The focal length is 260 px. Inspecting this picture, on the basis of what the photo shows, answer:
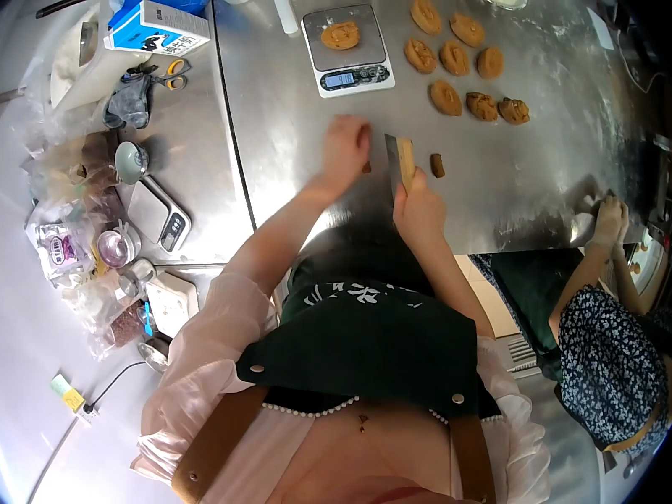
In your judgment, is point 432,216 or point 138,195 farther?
point 138,195

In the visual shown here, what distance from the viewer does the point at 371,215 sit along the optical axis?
1.692 feet

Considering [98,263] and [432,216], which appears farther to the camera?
[98,263]

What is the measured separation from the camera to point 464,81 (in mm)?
356

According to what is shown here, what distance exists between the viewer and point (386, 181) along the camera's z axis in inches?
19.05

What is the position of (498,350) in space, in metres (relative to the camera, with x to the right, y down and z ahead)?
(1.132, 0.659, 1.421)

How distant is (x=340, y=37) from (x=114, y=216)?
738 mm

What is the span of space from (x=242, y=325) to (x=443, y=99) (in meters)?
0.452

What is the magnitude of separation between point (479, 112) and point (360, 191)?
0.287 m

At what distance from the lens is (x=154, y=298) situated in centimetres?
60.8

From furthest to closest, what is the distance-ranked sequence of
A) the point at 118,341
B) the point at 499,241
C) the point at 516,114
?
the point at 118,341 → the point at 499,241 → the point at 516,114

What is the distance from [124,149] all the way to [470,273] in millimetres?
1675

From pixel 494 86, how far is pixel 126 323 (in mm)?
1218

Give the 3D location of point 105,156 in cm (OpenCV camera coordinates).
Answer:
(-56.5, -24.4, 41.3)

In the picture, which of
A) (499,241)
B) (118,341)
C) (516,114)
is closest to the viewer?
(516,114)

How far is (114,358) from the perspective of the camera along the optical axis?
721 mm

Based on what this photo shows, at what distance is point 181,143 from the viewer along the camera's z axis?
0.467 m

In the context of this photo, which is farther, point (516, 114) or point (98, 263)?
point (98, 263)

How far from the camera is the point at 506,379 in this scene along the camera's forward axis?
246mm

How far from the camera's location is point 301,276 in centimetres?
51.2

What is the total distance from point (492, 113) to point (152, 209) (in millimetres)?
776

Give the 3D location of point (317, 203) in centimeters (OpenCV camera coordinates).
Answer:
(-2.7, -7.0, 36.8)

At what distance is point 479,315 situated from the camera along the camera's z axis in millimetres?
333
